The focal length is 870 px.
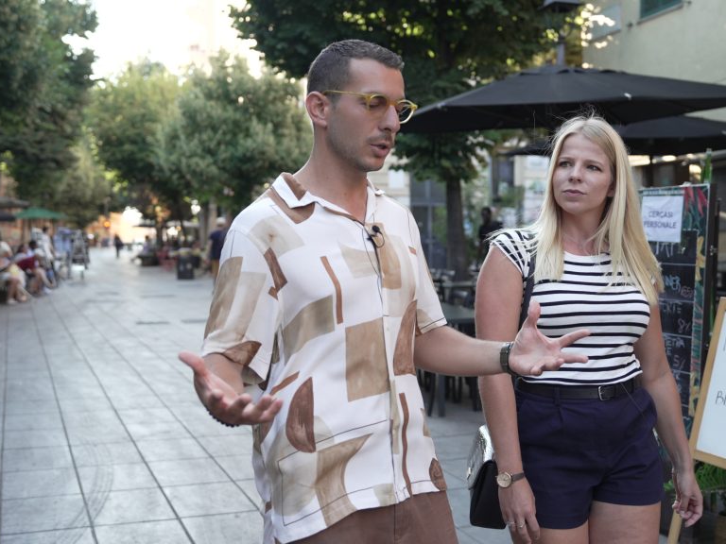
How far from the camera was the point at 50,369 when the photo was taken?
10539mm

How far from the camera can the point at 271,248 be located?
6.37ft

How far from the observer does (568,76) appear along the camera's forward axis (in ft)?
23.0

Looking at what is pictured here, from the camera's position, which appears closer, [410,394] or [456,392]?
[410,394]

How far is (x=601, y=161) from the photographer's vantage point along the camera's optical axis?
2.69 meters

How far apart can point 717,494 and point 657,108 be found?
3.97m

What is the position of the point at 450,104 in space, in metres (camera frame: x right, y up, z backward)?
(0.70, 1.35, -6.99)

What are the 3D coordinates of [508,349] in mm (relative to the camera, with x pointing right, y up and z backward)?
(356, -191, -2126)

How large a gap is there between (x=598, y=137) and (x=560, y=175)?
0.55 ft

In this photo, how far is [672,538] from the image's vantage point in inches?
146

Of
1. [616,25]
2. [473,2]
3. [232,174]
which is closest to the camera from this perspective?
[473,2]

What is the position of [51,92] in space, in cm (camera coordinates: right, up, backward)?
(-837, 484, -2365)

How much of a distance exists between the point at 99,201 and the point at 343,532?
2863 inches

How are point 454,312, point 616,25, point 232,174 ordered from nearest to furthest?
point 454,312, point 616,25, point 232,174

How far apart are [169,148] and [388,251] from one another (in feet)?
105

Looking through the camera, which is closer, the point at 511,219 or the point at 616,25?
the point at 616,25

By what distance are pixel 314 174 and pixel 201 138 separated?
97.9 ft

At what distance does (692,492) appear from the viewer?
9.19 ft

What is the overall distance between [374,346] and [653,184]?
51.0 feet

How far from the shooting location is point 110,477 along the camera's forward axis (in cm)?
583

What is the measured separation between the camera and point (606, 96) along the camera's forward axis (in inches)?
250

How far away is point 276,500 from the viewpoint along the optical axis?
1.94m

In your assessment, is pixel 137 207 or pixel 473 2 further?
pixel 137 207
